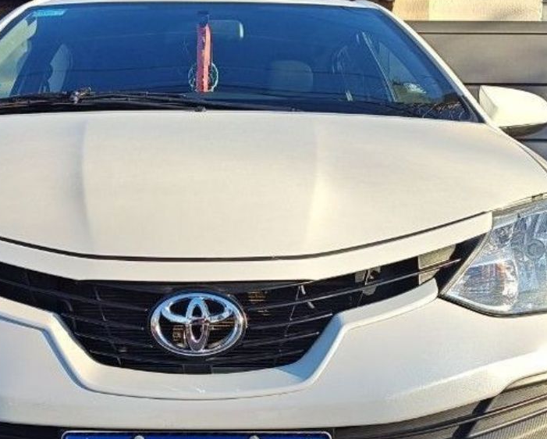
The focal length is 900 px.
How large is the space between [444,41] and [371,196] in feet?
14.5

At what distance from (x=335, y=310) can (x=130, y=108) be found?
0.97 metres

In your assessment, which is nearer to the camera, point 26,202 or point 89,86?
point 26,202

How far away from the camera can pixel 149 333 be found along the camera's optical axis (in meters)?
1.60

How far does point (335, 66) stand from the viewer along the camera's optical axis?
9.48 ft

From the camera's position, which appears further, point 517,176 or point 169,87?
point 169,87

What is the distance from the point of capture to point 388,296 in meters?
1.69

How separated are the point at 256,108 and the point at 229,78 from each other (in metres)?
0.29

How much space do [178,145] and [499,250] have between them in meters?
0.71

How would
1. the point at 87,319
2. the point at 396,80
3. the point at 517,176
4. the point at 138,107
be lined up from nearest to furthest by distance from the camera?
the point at 87,319, the point at 517,176, the point at 138,107, the point at 396,80

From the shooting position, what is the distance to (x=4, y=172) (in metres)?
1.87

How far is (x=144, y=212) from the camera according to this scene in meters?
1.71

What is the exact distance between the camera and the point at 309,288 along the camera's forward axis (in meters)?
1.66

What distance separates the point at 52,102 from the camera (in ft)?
7.96

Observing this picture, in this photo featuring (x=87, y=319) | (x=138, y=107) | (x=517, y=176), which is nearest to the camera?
(x=87, y=319)

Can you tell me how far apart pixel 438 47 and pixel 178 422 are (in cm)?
486

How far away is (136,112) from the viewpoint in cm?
230

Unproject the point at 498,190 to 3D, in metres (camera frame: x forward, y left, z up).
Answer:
(1.92, -0.46, 0.06)

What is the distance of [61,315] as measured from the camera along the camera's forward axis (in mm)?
1613

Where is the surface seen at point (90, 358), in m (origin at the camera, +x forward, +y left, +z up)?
(1.59, 0.33, -0.25)

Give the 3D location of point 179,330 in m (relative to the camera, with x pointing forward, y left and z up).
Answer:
(1.60, 0.17, -0.20)

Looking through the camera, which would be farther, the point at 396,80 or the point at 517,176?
the point at 396,80

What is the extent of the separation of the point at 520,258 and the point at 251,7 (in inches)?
65.1
